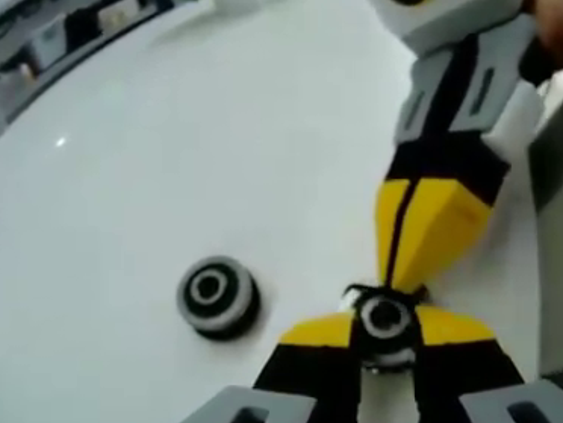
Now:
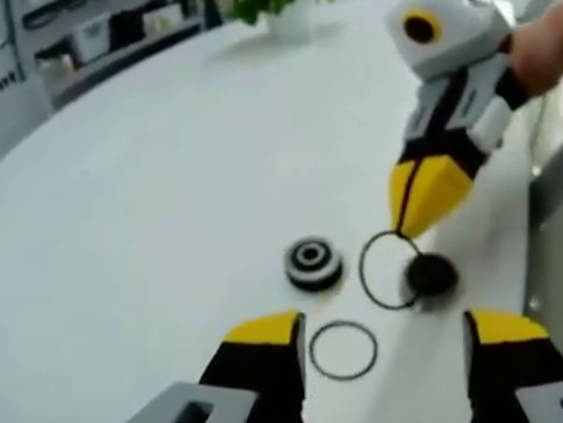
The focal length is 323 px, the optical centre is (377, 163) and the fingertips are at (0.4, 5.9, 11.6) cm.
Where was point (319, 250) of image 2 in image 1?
[220, 280]
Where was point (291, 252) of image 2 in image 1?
[186, 283]
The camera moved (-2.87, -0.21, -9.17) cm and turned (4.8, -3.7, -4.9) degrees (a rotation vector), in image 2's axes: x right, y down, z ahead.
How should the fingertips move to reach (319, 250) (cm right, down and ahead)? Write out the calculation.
Same point in image 1: (220, 280)
Lens distortion: too large to triangulate
Depth by eye ≈ 22.7 cm
Right of the camera ≈ -4.2 cm
Down from the camera ≈ 6.4 cm
Offset = (right, down, depth) − fingertips = (-4.2, 6.4, 22.7) − (0.4, 5.9, 11.6) = (-4.6, 0.5, 11.1) cm
Between the fingers? no
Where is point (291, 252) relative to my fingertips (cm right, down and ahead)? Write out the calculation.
Same point in image 1: (186, 283)
Lens distortion: too large to triangulate
Depth by eye ≈ 22.7 cm
Right of the camera ≈ -6.4 cm
Down from the camera ≈ 6.6 cm
Offset = (right, down, depth) − fingertips = (-6.4, 6.6, 22.7) − (0.4, 5.9, 11.6) = (-6.8, 0.7, 11.1) cm
Between the fingers? no
